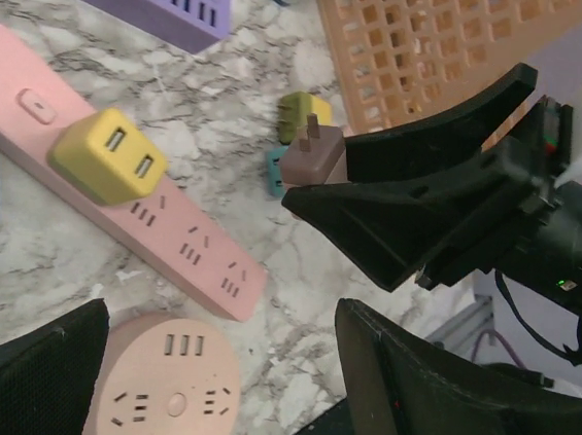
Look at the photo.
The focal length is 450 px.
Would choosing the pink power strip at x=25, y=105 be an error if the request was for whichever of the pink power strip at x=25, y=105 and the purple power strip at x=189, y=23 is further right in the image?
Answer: yes
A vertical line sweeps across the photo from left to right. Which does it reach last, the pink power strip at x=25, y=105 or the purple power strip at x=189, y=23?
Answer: the purple power strip
